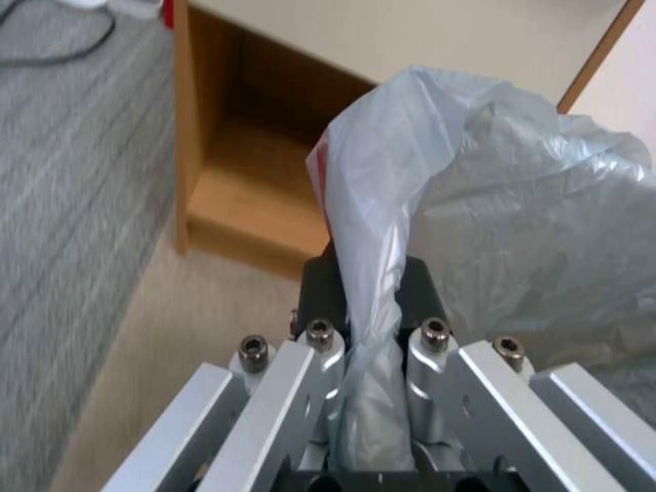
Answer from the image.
For this image, is the spot at <56, 127> less than 0.3 m away from the camera? Answer yes or no.
=> no
Quick one: depth of the spot at <223, 116>?
=> 0.567 m
what depth is the spot at <179, 111> at
=> 0.359 m
I need to know which is nearer the camera, the spot at <103, 44> or the spot at <244, 209>.
=> the spot at <244, 209>
Tell me the distance from the viewpoint to the spot at <633, 42>.
=> 0.630 m
What is the depth value of the spot at <203, 279>?
=> 0.478 m
